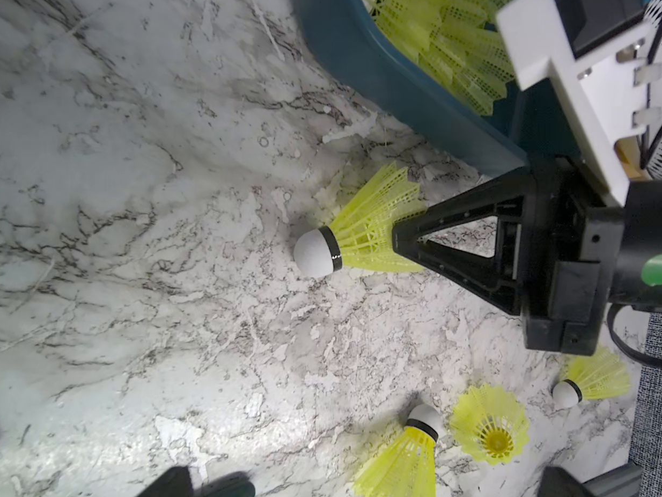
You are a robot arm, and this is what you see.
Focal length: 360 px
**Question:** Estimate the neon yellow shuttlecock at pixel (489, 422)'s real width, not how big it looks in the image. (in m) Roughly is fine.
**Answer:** ~0.07 metres

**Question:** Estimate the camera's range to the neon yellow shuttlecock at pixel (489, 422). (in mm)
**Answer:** ~321 millimetres

